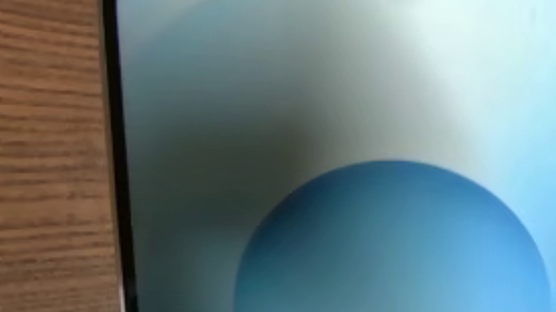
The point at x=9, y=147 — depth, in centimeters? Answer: Estimated at 14.9 cm.
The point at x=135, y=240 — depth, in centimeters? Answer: Estimated at 8.5 cm.
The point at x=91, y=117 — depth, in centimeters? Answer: Estimated at 16.1 cm.
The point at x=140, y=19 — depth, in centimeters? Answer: Estimated at 8.0 cm.
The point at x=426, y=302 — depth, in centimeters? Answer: Estimated at 8.0 cm.
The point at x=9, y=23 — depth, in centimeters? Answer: Estimated at 14.8 cm.
